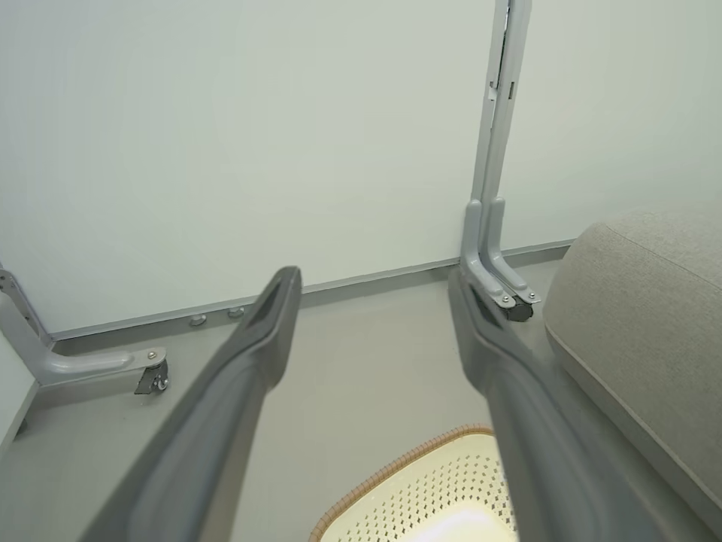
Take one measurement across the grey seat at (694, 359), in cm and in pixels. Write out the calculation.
Real size: about 43.0 cm
Endpoints: (694, 203), (694, 509)
Size in pixels = 509 - 203 = 306 px
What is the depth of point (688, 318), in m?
0.438
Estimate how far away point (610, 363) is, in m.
0.545
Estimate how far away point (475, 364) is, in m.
0.087
